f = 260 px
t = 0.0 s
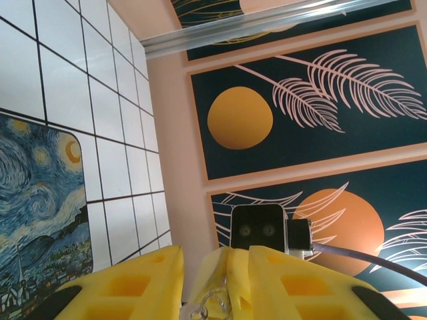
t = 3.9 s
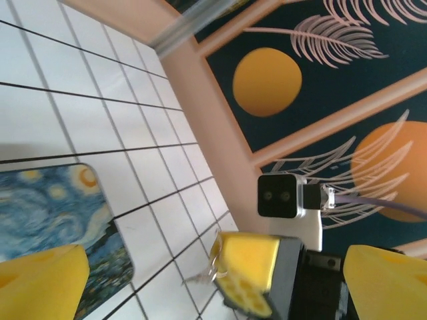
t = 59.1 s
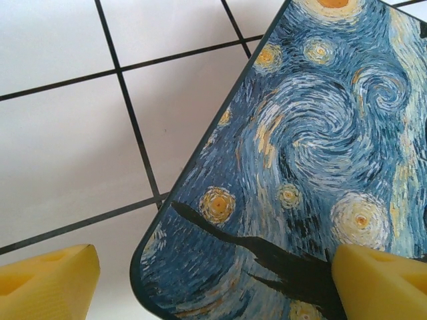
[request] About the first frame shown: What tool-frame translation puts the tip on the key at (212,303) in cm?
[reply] Left 0.1 cm, down 2.6 cm and forward 0.0 cm.
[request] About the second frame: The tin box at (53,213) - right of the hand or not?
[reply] No.
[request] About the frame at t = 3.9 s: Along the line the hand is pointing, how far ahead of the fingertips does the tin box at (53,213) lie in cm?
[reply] 10.7 cm.
